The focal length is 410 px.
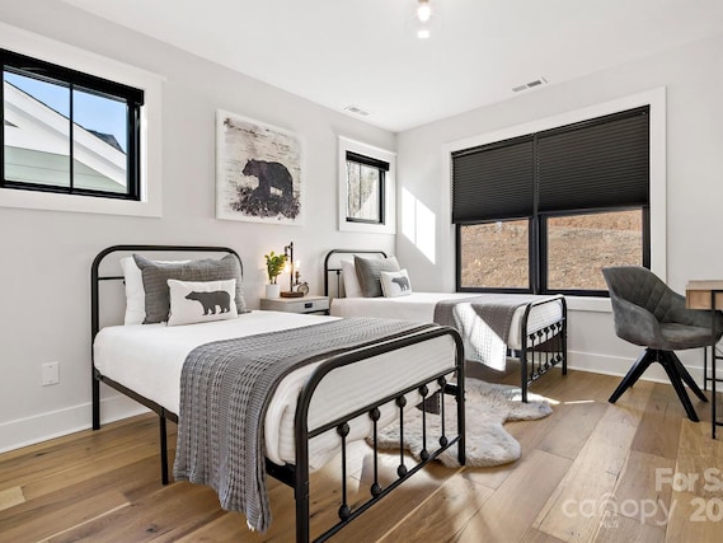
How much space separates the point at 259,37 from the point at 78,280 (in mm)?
2033

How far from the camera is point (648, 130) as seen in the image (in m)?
3.22

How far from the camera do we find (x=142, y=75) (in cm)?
288

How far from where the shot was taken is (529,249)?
404 centimetres

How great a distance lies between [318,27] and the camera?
9.32 feet

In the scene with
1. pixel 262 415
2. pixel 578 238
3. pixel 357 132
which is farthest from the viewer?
pixel 357 132

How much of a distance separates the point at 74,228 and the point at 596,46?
3.86 meters

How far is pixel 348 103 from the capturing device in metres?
4.15

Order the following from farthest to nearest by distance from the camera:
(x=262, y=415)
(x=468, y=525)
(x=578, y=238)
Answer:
(x=578, y=238) → (x=468, y=525) → (x=262, y=415)

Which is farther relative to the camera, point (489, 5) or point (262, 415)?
point (489, 5)

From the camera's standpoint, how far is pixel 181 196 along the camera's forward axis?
311 centimetres

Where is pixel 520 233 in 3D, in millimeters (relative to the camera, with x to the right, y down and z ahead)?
(1627, -389, 4133)

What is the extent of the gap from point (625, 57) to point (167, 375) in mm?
3937

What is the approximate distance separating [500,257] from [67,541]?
12.9 ft

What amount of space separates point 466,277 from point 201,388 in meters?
3.56

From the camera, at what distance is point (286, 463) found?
124 cm

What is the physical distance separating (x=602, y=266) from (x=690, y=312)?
87 cm

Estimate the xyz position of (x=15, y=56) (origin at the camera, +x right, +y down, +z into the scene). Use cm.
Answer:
(-194, -121, 241)

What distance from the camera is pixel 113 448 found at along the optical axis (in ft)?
7.65

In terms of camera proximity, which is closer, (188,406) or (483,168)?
(188,406)

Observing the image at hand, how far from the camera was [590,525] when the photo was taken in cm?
148

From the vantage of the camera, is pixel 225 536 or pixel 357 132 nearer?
pixel 225 536

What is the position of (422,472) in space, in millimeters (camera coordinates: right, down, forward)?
(286, 935, 1905)
